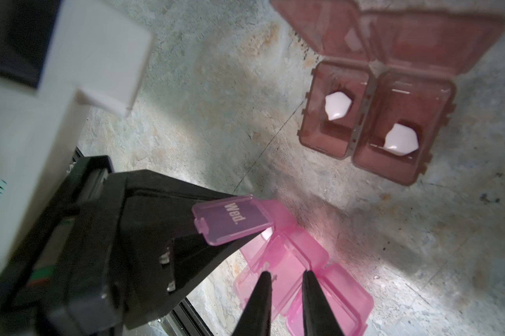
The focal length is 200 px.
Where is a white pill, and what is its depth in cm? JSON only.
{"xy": [337, 104], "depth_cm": 10.5}
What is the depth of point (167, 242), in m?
0.096
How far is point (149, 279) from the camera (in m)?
0.096
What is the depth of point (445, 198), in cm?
9.1
